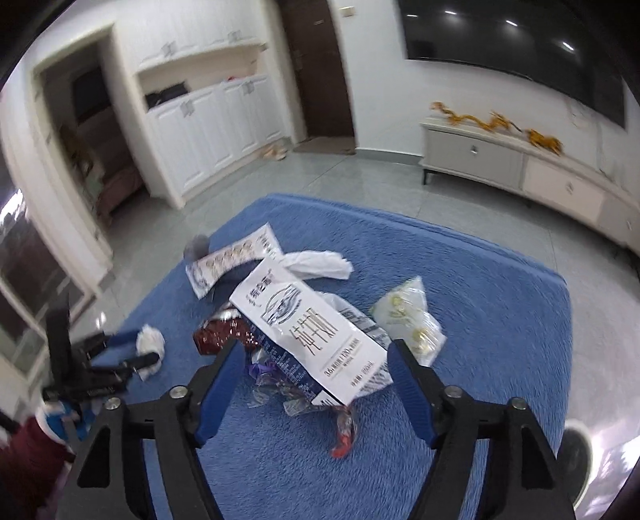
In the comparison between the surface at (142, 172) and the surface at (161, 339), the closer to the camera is the surface at (161, 339).
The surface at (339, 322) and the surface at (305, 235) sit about 0.219 meters from each other.
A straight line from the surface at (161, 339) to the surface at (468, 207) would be 1.461 meters long.
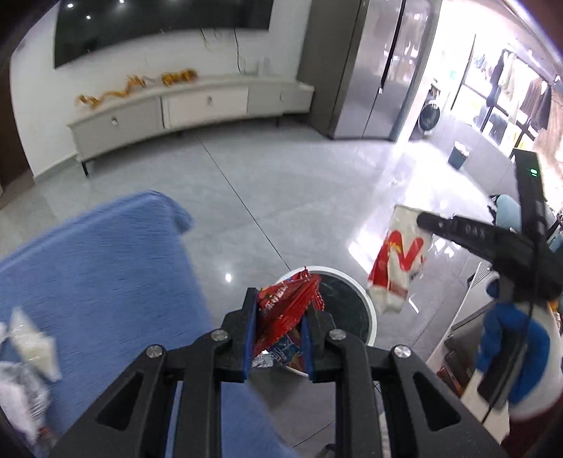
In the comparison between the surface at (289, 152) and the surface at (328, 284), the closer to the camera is the surface at (328, 284).
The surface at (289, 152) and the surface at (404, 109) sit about 1.500 meters from each other.
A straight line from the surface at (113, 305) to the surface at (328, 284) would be 0.457 meters long.
